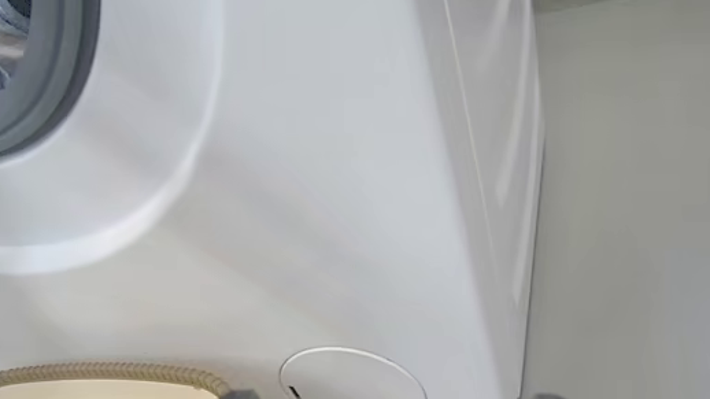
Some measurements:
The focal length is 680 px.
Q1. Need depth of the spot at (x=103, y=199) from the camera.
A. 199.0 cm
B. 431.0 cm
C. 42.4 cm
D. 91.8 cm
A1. C.

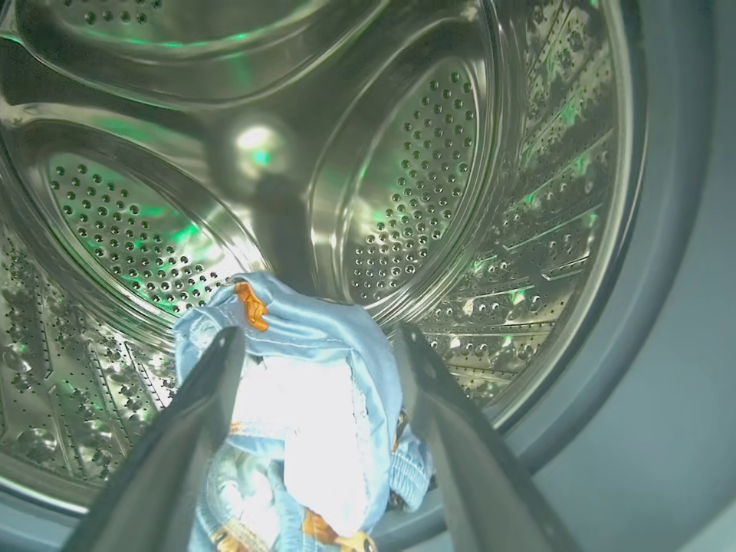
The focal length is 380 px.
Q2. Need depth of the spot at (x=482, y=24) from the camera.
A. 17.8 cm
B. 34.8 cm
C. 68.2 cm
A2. B.

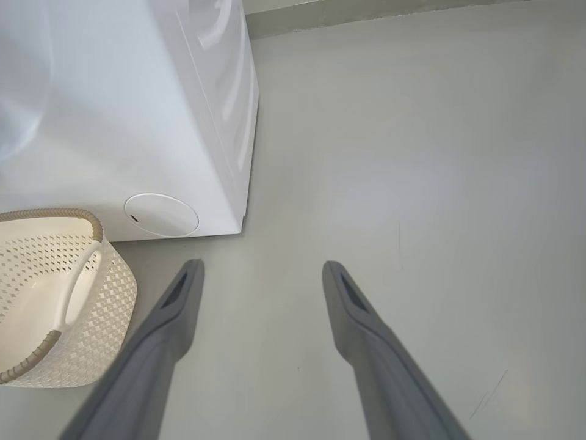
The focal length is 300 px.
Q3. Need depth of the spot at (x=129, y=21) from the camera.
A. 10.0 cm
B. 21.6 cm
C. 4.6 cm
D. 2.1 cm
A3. B.

